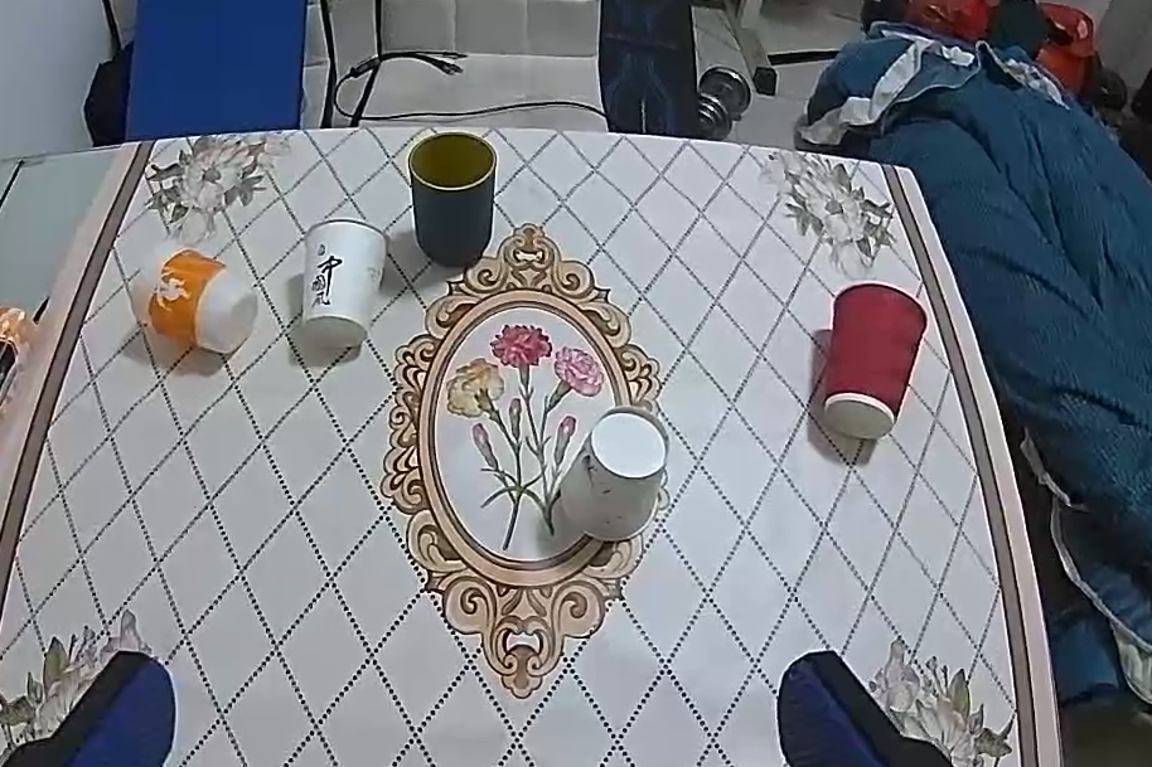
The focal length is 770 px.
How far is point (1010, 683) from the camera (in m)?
0.500
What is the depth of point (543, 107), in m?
1.264
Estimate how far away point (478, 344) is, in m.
0.650
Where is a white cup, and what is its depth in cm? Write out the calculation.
Location: (609, 491)
Edges: (572, 462), (661, 485)
Span in pixels = sqrt((661 - 572)^2 + (485 - 462)^2) = 92 px
Real span ≈ 6.5 cm
Depth = focal length * real span / span in pixels = 770 * 6.5 / 92 = 54.4 cm
